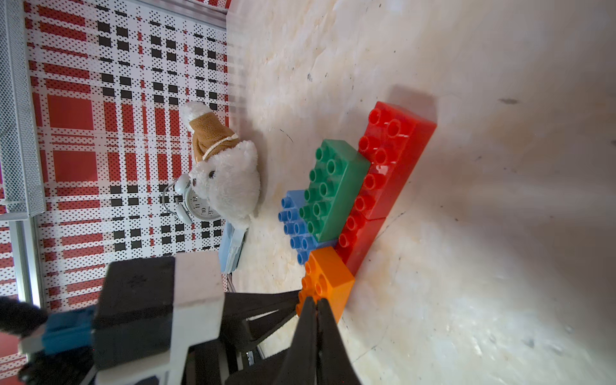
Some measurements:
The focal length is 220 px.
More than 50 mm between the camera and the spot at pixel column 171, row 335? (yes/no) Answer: Yes
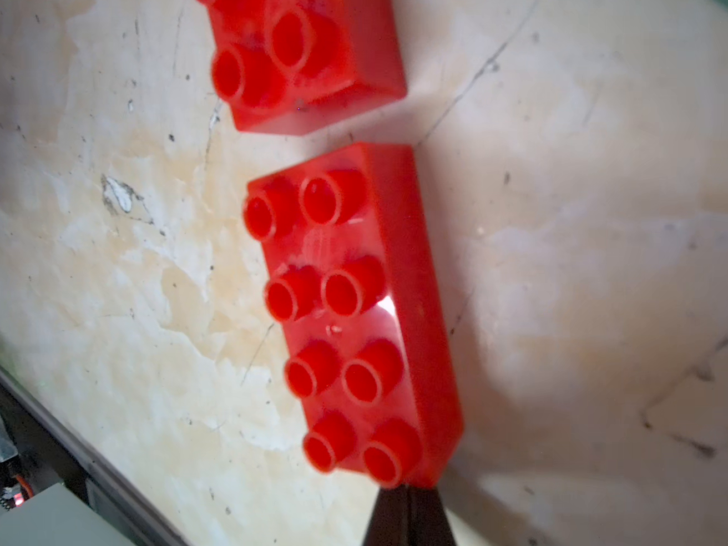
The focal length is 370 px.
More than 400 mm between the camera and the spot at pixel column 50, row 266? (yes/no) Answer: No
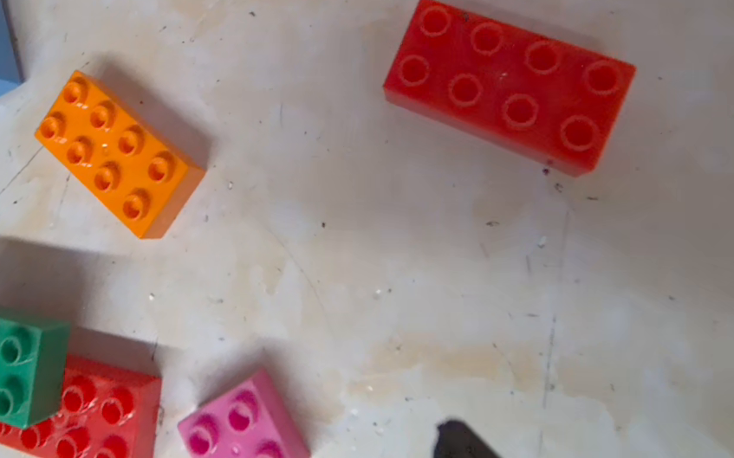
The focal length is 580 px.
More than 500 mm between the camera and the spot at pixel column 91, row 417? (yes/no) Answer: No
